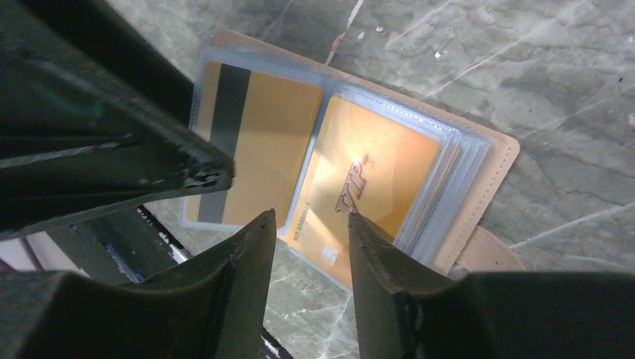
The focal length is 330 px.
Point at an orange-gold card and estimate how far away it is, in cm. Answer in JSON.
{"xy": [374, 157], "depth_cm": 14.2}
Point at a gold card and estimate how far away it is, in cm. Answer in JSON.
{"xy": [258, 108], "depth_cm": 15.5}
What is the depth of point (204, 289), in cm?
6.4
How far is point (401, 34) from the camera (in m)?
0.143
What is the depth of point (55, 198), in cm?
10.2
